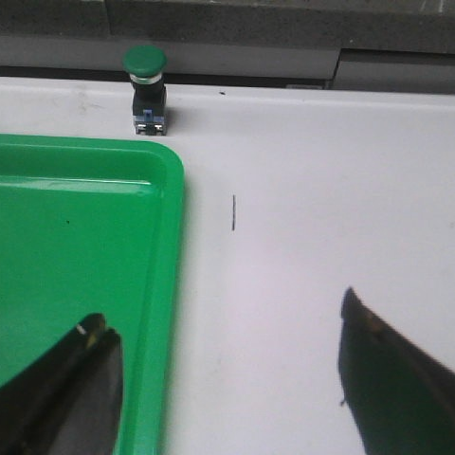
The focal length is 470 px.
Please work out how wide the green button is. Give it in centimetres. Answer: 3.7 centimetres
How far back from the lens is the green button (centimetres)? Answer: 39.7 centimetres
